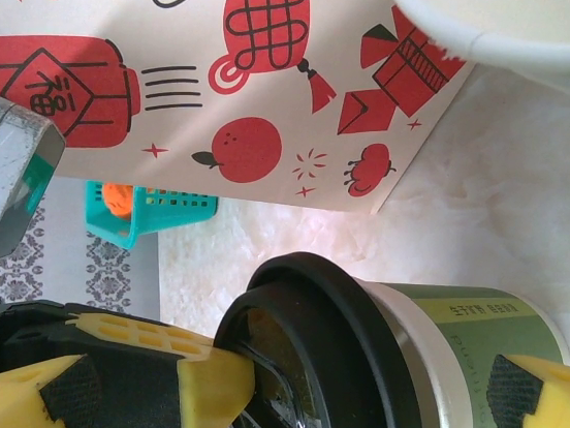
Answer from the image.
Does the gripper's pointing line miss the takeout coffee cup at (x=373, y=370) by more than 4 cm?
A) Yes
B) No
B)
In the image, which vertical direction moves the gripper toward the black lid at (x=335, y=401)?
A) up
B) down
B)
